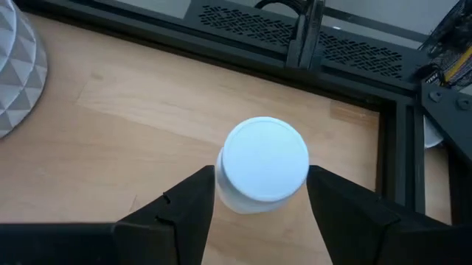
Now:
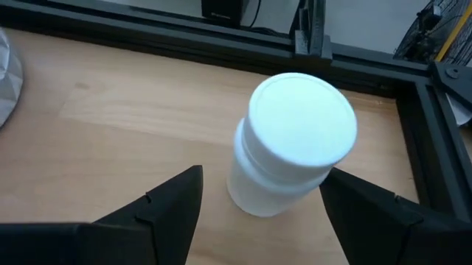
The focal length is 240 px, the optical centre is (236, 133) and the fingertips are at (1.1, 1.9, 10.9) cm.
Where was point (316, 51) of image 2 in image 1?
[306, 64]
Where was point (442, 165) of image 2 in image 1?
[397, 183]
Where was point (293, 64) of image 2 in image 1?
[284, 73]
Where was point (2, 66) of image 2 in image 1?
[30, 60]
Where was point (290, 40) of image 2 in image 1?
[284, 48]
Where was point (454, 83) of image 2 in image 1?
[433, 107]
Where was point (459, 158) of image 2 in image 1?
[414, 178]
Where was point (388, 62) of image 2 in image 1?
[376, 78]
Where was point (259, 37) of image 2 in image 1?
[256, 44]
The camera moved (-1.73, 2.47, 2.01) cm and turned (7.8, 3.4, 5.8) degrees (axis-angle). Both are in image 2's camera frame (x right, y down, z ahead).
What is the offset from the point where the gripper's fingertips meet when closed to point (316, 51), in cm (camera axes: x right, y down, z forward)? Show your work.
Same point in image 1: (306, 64)
Lens distortion: small
Without the rotation = (306, 64) rotated by (-7.8, -3.4, -5.8) degrees = (284, 93)
Parallax in y = 93 - 51 = 42 px
Pixels from centre = 93 - 133 = -40 px
Depth = (focal length · move down - pixels from centre · move ahead) / parallax = (240 · 2.47 - (-40) · 2.01) / 42 = (592.8 - (-80.4)) / 42 = 673.2 / 42 = 16.0 cm
Right of the camera = (x - centre x) · depth / focal length = (316 - 236) · 16.0 / 240 = 5.3 cm
Down from the camera = (y - centre y) · depth / focal length = (51 - 133) · 16.0 / 240 = -5.5 cm
From the fingertips = (right, down, depth) - fingertips = (5.3, -5.5, 16.0) - (1.1, 1.9, 10.9) = (4.2, -7.4, 5.1) cm
Between the fingers? no
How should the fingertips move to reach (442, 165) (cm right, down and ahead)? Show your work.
Same point in image 1: (397, 183)
Lens distortion: small
Without the rotation = (397, 183) rotated by (-7.8, -3.4, -5.8) degrees = (388, 200)
Parallax in x = 388 - 442 = -54 px
Pixels from centre = 388 - 236 = 152 px
Depth = (focal length · move right - pixels from centre · move ahead) / parallax = (240 · (-1.73) - 152 · 2.01) / (-54) = (-415.2 - 305.52) / (-54) = -720.72 / (-54) = 13.3 cm
Right of the camera ≈ 11.6 cm
Down from the camera ≈ 1.8 cm
From the fingertips = (right, down, depth) - fingertips = (11.6, 1.8, 13.3) - (1.1, 1.9, 10.9) = (10.5, -0.1, 2.4) cm
Between the fingers? no
